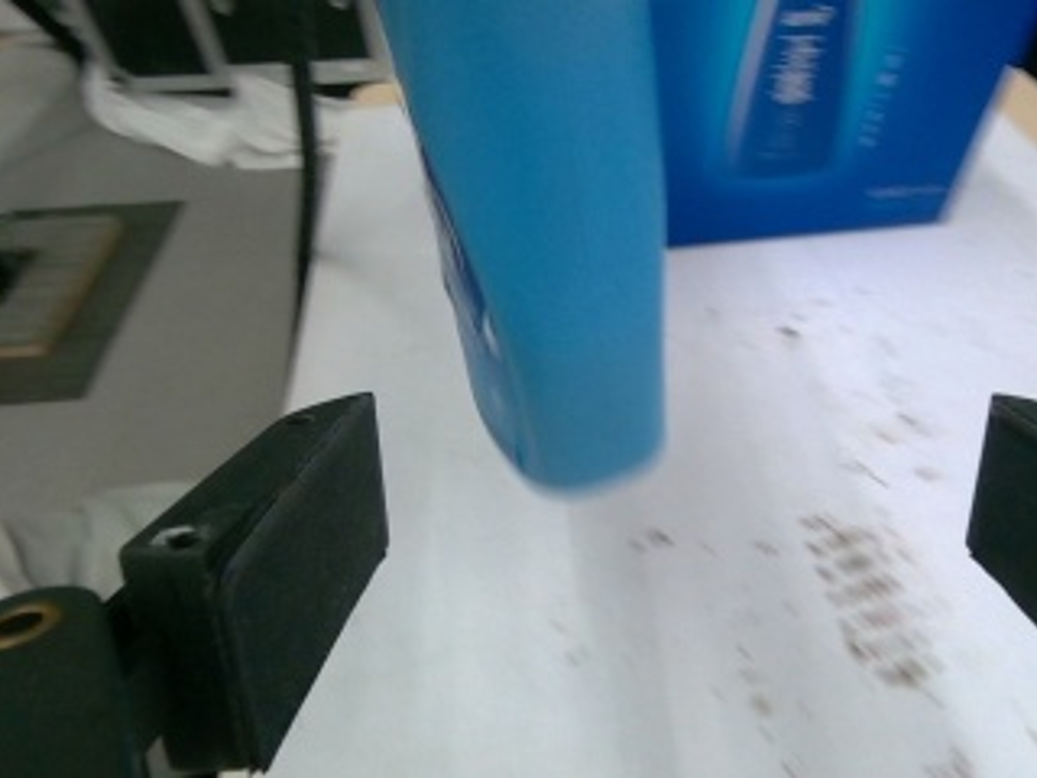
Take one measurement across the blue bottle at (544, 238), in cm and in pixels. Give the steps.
True span ≈ 3.9 cm
Endpoints: (441, 247), (661, 230)
Apparent span = √((661 − 441)² + (247 − 230)²) = 221 px
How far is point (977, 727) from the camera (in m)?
0.242
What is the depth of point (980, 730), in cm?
24.1
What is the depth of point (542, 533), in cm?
29.4
